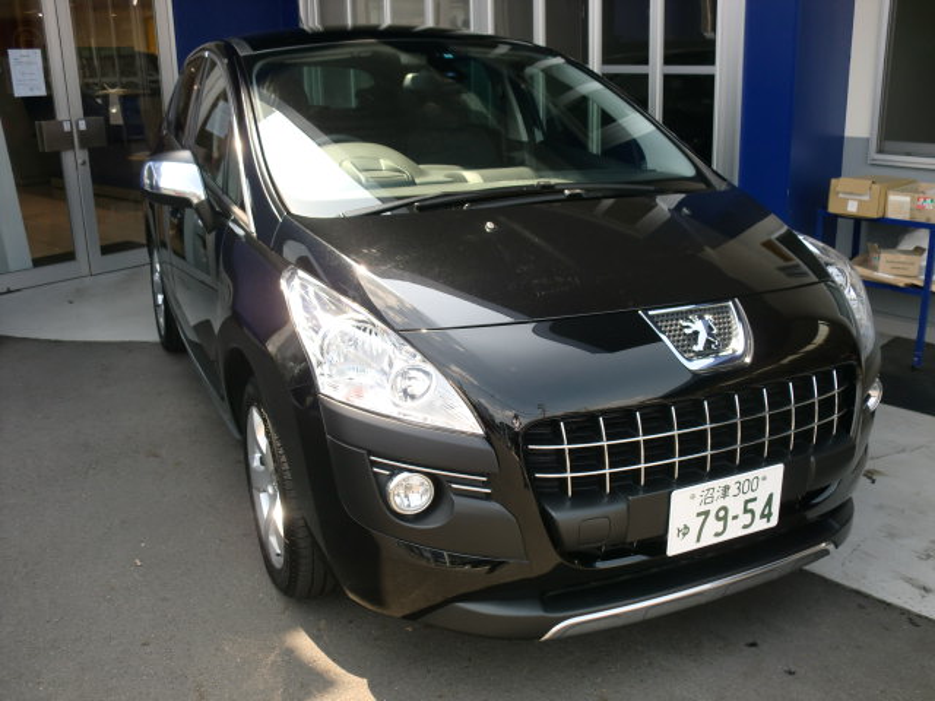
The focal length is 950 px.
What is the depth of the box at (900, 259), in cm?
464.7
